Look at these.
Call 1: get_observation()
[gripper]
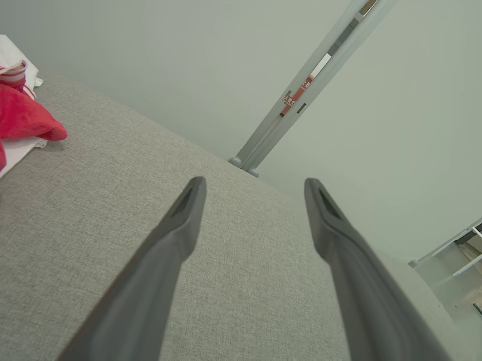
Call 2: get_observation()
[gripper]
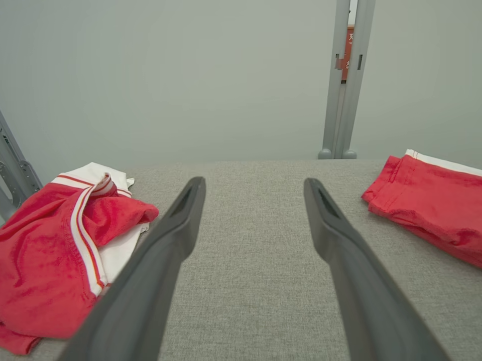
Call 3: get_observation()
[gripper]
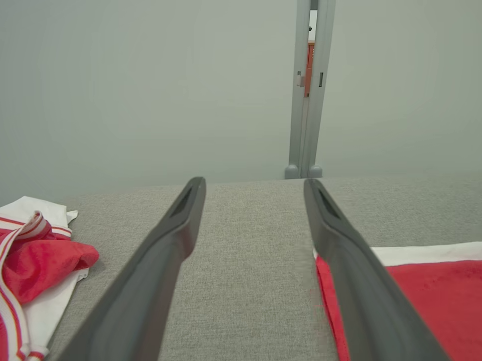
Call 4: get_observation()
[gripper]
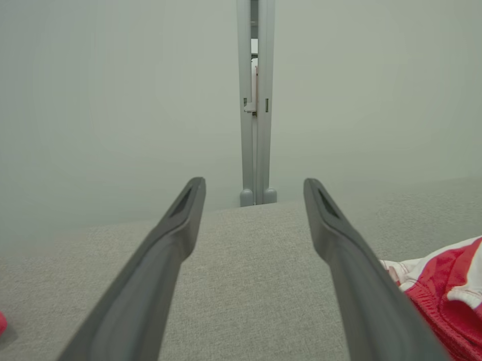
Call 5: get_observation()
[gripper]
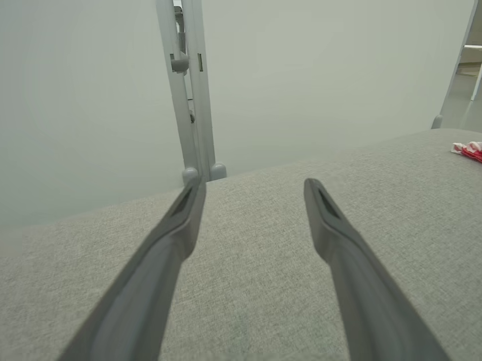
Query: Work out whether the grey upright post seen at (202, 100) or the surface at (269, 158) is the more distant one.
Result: It's the surface at (269, 158).
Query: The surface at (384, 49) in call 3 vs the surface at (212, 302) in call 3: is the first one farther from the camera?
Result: Yes.
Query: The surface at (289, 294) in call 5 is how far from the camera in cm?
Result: Depth: 16.7 cm.
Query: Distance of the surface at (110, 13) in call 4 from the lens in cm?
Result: It's about 48.3 cm away.
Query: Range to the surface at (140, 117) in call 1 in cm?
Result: It's 40.6 cm away.
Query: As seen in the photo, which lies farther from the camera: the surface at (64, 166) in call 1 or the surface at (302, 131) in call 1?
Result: The surface at (302, 131) in call 1, I'd say.
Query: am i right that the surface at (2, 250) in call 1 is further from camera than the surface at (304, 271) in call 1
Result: No.
